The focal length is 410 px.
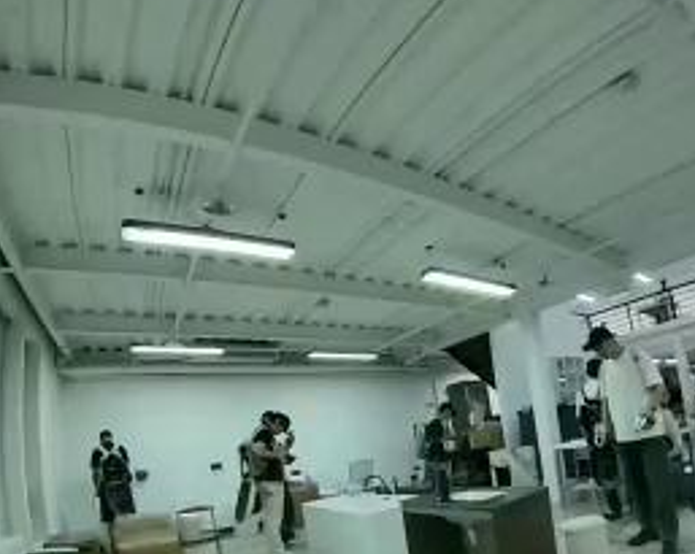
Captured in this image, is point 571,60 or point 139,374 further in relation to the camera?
point 139,374

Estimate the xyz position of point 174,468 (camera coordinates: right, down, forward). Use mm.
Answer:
(-2330, 2285, 4941)

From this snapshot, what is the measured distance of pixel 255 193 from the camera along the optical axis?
306.9 cm

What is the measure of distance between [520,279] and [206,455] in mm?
4577

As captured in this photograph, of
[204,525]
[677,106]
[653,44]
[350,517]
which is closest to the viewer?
[653,44]

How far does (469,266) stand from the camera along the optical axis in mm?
4372

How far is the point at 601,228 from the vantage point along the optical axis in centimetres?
346.4

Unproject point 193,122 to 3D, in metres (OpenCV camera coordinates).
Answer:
(-0.813, -0.798, 2.196)

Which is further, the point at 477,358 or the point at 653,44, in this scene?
the point at 477,358

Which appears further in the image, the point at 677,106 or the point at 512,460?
the point at 512,460

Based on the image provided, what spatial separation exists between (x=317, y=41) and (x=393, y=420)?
15.912ft

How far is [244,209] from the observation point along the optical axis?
3253 millimetres

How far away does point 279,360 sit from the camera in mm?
5735

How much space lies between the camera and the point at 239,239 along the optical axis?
301.0 cm

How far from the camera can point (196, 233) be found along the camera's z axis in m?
2.880

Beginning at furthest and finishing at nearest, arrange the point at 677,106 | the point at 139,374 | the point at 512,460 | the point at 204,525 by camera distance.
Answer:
the point at 139,374 → the point at 512,460 → the point at 204,525 → the point at 677,106

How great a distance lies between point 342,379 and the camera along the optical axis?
5.661 meters

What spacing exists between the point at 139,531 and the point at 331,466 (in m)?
2.517

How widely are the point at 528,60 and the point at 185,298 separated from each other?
12.444ft

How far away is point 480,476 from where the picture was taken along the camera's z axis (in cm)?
504.2

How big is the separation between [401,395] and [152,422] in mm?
3361

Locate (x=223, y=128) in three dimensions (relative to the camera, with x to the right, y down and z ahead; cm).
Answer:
(-67.5, -78.7, 226.7)

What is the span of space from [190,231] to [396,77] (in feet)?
5.362
